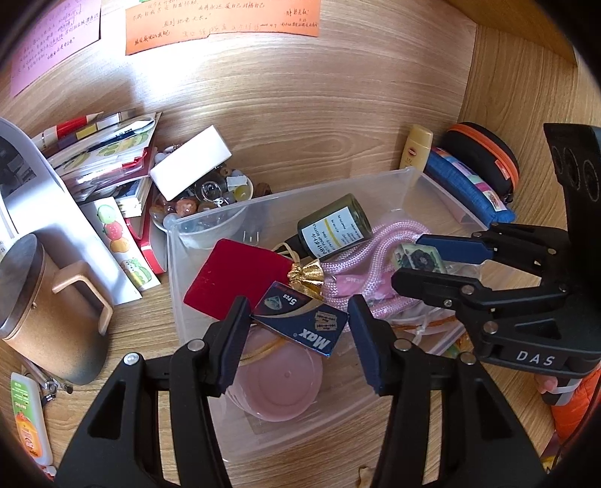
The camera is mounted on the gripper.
Point (237, 434) — depth, in cm? Number only.
=> 12
Compute the depth of point (316, 417) in camera coordinates. I need it in cm. Number only.
=> 13
depth from camera for point (335, 83)
I need it in cm. Number only.
=> 24
Compute the depth of point (207, 384) in camera coordinates. I need it in cm. Number only.
=> 6
From where this photo was taken, how far away is point (192, 170), in cm? Number only.
=> 18
the depth at point (289, 145), in cm? Number only.
=> 28
From the camera, how far is point (173, 362), in cm? Number only.
=> 6
